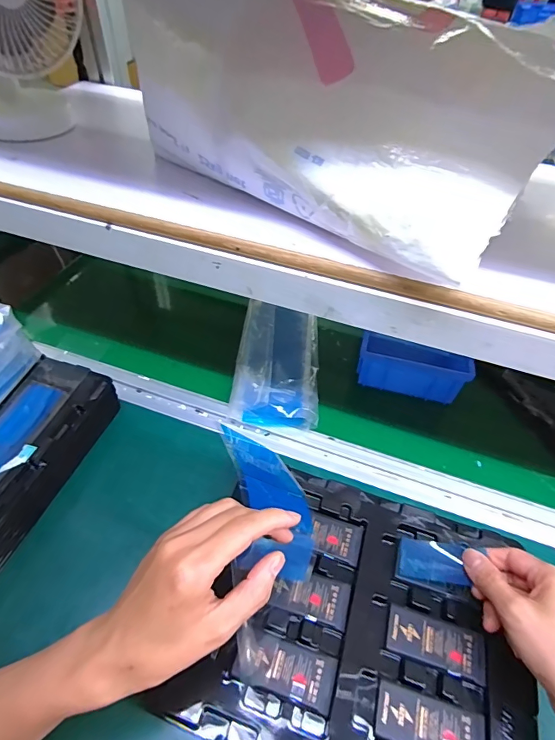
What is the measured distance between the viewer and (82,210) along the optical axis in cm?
37.8

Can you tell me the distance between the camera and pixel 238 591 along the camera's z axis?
26.8cm

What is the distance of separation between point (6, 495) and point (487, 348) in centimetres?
42.7

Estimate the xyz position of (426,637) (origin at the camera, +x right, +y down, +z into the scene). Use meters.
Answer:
(0.121, 0.218, 0.345)

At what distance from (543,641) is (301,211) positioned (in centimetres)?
35.9

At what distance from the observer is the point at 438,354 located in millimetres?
585

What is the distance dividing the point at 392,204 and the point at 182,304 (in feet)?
2.25

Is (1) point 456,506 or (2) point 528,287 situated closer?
(2) point 528,287

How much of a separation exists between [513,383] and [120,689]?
1.711 ft

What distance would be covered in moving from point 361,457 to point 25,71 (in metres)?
0.53

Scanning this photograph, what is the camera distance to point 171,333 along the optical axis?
3.063ft

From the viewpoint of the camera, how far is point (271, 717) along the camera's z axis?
0.31 m

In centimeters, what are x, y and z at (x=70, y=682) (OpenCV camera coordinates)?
(-12.2, 18.4, 24.9)

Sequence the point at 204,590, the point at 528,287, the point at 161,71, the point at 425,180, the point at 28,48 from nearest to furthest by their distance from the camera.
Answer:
the point at 204,590 < the point at 425,180 < the point at 528,287 < the point at 161,71 < the point at 28,48

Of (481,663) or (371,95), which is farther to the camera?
(481,663)

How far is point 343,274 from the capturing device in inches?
13.17

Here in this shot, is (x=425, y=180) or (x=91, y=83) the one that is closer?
(x=425, y=180)

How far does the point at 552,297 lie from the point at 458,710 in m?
0.31

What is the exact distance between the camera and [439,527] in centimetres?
40.5

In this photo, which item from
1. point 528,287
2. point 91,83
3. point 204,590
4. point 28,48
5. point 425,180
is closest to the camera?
point 204,590

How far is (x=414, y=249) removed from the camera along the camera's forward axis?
291 millimetres

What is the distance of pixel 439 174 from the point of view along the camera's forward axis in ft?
0.91

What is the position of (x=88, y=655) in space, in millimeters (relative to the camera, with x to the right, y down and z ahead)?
(-113, 171, 252)
